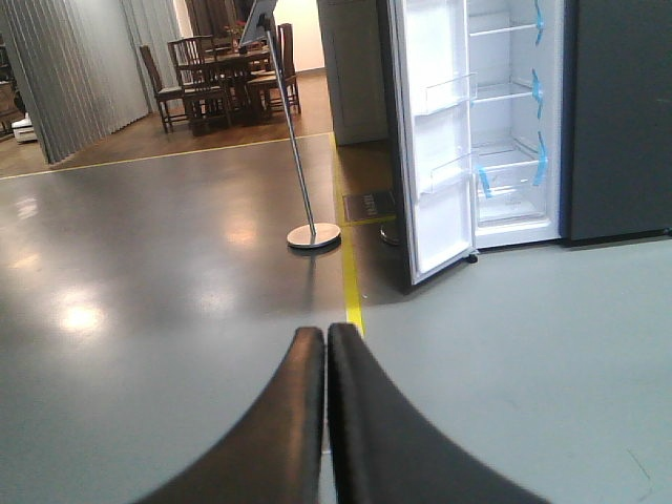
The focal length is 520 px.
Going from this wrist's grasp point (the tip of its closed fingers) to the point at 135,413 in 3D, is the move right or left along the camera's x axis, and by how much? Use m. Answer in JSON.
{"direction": "left", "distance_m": 0.551}

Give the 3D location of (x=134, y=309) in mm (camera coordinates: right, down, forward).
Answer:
(-767, 323, 2109)

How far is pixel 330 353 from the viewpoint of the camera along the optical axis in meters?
0.102

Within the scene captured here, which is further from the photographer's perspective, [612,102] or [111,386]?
[612,102]

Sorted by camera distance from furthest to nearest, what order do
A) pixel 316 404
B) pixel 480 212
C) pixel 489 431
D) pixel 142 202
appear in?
1. pixel 142 202
2. pixel 480 212
3. pixel 489 431
4. pixel 316 404

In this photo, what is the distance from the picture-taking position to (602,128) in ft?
6.221

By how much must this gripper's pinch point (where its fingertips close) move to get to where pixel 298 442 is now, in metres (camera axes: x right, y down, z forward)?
(-0.004, 0.000, -0.048)

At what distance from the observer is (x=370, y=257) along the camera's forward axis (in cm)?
223.3

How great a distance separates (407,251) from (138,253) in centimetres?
149.9

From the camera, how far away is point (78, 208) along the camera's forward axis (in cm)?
363.0

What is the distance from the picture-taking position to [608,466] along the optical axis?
3.790ft

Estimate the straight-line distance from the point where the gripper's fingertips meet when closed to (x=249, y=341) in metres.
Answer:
1.708

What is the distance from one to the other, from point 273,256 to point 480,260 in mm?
923

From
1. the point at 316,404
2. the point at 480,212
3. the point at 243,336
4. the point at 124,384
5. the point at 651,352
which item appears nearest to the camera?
the point at 316,404

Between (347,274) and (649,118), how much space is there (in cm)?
125.6

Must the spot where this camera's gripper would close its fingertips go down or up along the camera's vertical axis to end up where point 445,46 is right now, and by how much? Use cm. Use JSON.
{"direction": "up", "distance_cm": 62.5}

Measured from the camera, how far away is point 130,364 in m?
1.754

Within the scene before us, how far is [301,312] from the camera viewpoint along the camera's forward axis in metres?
1.902

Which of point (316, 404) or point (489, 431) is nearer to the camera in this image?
point (316, 404)

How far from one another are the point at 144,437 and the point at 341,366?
153.3 cm

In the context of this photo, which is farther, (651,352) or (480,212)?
(480,212)

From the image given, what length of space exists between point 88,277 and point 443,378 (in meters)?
1.786

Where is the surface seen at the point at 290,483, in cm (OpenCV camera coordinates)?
(-0.4, 3.0, 6.1)

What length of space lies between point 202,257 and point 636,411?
184.8 centimetres

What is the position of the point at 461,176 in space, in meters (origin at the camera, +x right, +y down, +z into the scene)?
(0.490, -0.188, 1.861)

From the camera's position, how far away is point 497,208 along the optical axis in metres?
2.205

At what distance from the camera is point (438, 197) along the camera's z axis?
1.846m
